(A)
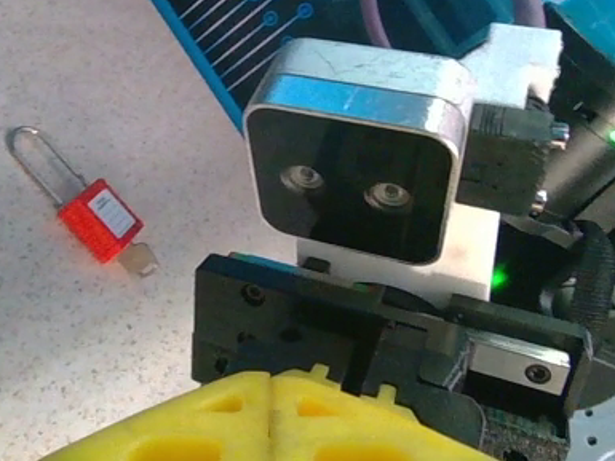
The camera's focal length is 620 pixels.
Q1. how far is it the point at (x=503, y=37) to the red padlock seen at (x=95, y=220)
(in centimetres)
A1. about 30.7 centimeters

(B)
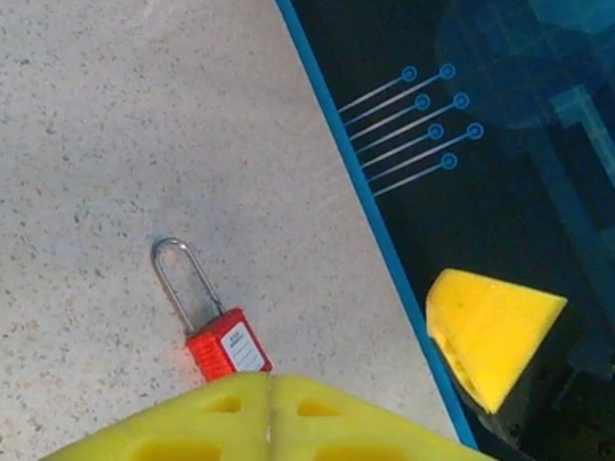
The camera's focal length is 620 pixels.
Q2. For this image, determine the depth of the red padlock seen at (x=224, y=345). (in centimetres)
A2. about 36.4 centimeters

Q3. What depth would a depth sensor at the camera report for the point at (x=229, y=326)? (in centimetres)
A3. about 37.5 centimeters

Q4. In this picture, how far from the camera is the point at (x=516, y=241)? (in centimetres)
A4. about 67.4 centimeters

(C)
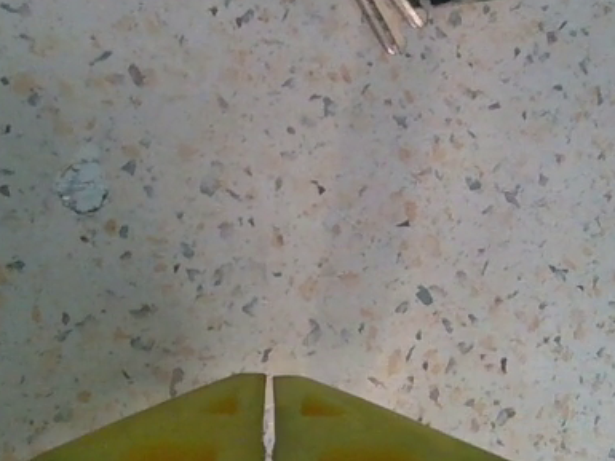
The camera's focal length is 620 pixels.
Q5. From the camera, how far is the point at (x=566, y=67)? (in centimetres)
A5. about 14.7 centimeters

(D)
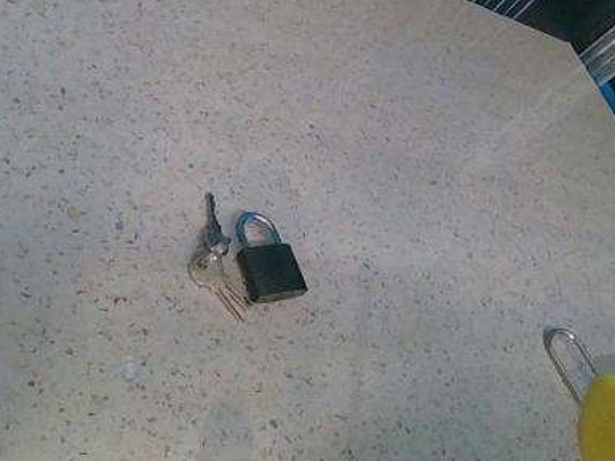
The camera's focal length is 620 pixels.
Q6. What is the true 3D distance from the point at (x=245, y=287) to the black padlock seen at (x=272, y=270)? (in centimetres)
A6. about 1.7 centimeters

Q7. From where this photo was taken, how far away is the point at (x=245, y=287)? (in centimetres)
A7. about 32.2 centimeters

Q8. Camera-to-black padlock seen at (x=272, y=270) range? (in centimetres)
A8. about 32.4 centimeters

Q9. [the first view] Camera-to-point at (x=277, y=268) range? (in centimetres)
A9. about 16.8 centimeters

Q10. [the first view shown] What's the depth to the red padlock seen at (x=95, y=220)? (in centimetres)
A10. about 38.4 centimeters

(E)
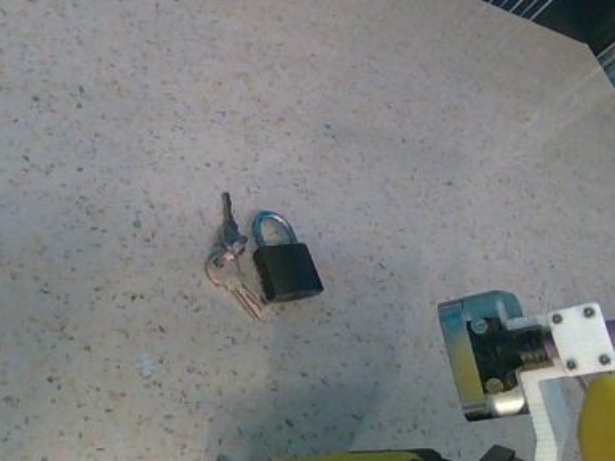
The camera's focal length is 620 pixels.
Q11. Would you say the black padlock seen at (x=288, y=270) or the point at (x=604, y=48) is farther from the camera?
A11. the point at (x=604, y=48)

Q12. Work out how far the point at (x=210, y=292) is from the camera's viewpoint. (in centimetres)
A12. about 30.5 centimeters

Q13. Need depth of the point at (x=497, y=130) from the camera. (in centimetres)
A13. about 55.7 centimeters

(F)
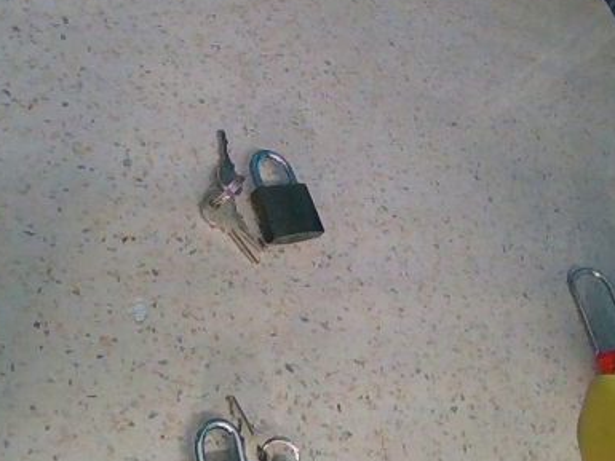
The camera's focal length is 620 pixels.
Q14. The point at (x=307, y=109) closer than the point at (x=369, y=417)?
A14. no

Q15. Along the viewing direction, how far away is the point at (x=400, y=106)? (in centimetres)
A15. about 42.2 centimeters

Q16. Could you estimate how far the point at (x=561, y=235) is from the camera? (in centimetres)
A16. about 46.1 centimeters

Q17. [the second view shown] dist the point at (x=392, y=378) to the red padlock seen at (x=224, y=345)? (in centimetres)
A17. about 25.6 centimeters

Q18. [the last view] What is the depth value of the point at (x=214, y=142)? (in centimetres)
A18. about 31.5 centimeters

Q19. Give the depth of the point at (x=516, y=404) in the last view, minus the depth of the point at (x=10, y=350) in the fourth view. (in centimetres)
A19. 11.3 centimeters

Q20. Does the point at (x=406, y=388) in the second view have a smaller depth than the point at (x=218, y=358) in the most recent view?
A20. no

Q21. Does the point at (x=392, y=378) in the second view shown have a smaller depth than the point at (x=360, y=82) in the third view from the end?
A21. no

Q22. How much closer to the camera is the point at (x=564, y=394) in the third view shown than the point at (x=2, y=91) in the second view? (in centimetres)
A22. 15.8 centimeters

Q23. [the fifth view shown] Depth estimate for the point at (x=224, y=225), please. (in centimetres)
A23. about 32.7 centimeters

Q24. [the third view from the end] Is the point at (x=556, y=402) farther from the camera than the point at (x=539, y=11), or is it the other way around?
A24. the point at (x=539, y=11)

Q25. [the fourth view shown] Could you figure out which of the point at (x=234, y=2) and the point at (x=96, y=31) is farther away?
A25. the point at (x=234, y=2)

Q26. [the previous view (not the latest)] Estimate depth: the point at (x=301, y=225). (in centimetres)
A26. about 36.3 centimeters

